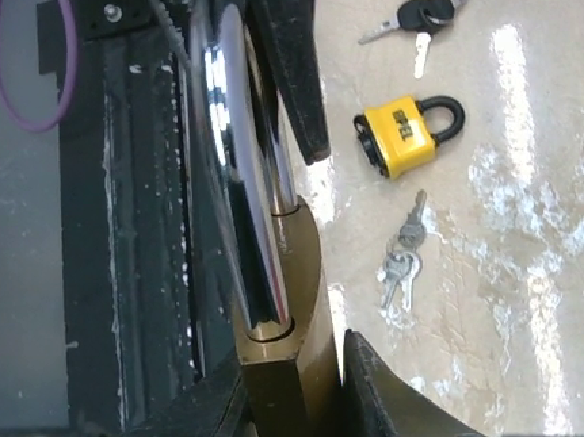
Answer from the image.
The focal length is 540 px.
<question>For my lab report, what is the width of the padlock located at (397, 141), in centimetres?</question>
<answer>That'd be about 4.5 cm.</answer>
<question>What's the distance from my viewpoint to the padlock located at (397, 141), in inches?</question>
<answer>Around 13.5 in.</answer>
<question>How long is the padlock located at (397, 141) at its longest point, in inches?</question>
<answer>I make the padlock located at (397, 141) about 2.8 in.</answer>
